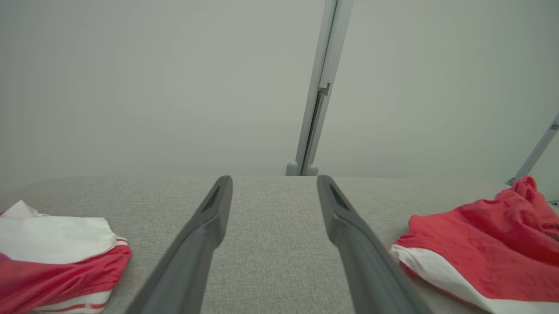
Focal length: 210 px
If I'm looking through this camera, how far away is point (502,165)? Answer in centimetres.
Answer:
It's 89.0 centimetres away.
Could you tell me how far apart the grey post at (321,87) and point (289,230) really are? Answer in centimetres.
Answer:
Approximately 49.2 centimetres.
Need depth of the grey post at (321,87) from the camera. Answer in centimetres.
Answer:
Around 62.9 centimetres.
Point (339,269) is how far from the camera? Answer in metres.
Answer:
0.223 metres, roughly.
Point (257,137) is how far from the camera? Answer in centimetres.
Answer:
Point (257,137) sits about 67.8 centimetres away.
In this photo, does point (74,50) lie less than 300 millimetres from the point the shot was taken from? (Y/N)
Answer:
N
